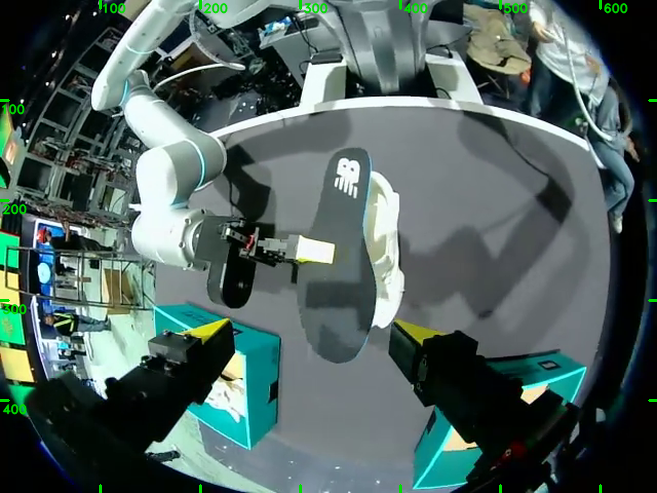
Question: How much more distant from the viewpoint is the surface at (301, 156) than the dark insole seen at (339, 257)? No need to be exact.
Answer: 301 millimetres

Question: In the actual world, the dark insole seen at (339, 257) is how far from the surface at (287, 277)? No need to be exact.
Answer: 291 millimetres

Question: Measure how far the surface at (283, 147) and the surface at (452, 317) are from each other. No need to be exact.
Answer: 596 millimetres

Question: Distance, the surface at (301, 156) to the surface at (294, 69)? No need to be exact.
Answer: 976 millimetres

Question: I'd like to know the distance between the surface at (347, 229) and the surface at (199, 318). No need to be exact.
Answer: 484 millimetres

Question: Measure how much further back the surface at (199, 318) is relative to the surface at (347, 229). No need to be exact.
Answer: 254 millimetres

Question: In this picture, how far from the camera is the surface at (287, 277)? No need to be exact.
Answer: 501 millimetres

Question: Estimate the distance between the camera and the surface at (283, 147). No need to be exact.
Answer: 559 millimetres

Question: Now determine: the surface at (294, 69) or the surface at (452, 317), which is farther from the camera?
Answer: the surface at (294, 69)

